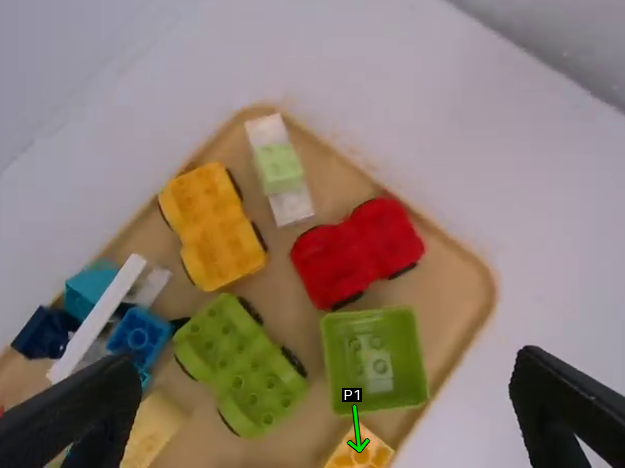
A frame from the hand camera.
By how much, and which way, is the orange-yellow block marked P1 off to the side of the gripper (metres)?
0.023 right
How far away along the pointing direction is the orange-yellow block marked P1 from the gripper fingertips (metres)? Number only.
0.106
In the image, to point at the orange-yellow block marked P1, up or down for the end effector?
down
